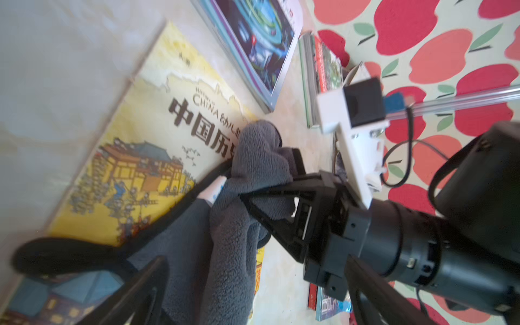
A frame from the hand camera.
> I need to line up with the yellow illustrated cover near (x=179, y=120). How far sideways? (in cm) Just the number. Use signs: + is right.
-6.6
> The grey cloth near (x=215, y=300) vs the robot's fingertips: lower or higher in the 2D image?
lower
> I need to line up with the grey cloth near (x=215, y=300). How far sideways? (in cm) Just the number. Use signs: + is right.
-2.8
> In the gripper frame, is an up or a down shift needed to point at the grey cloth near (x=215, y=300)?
down
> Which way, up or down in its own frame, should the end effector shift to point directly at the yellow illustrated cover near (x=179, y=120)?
up
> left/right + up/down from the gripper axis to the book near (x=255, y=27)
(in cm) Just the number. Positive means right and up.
(-0.2, +12.6)
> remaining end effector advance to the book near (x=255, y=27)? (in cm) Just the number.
22.9
